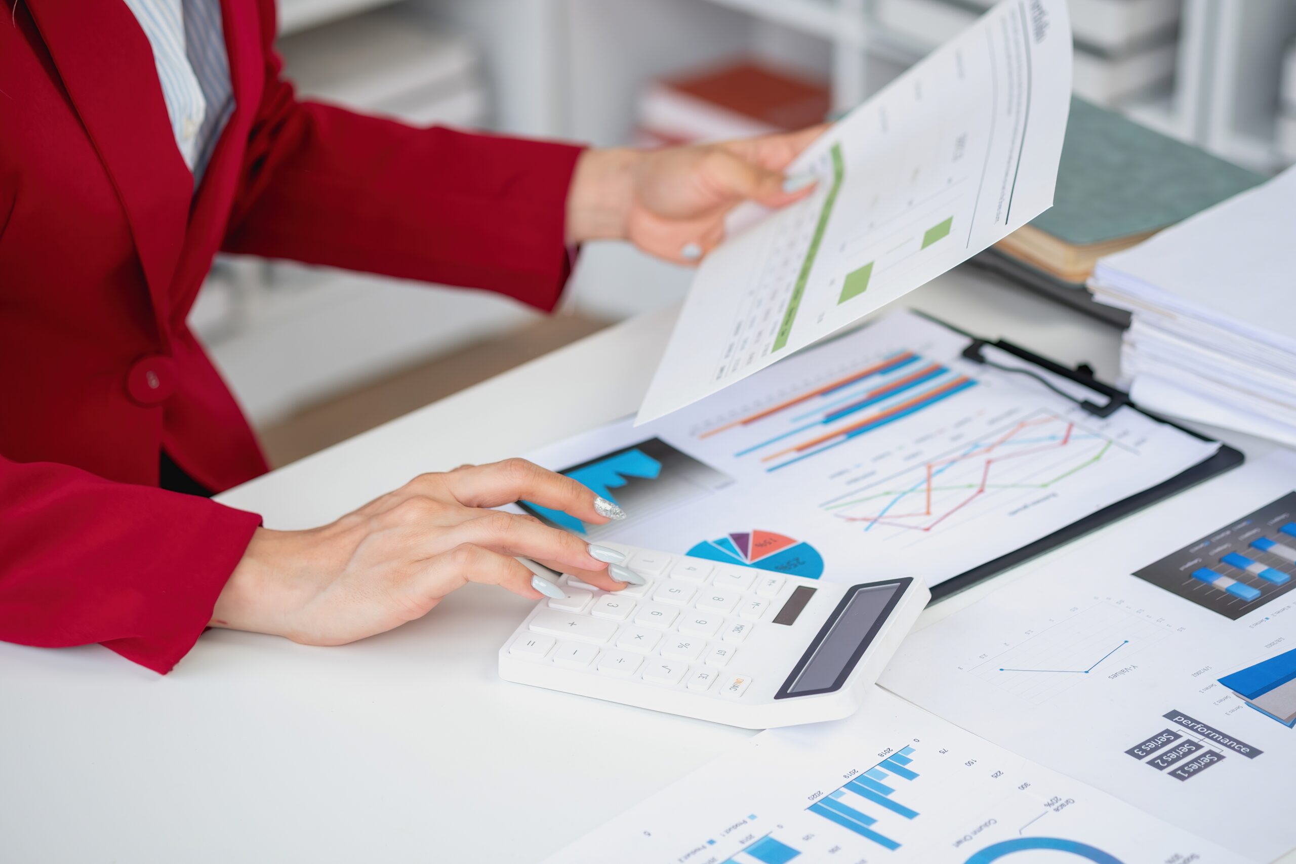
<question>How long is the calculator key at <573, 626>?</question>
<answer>Probably 3.0cm.</answer>
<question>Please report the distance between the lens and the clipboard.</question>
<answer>Looks like 82.7cm.</answer>
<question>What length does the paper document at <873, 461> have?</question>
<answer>I'd say 27.6cm.</answer>
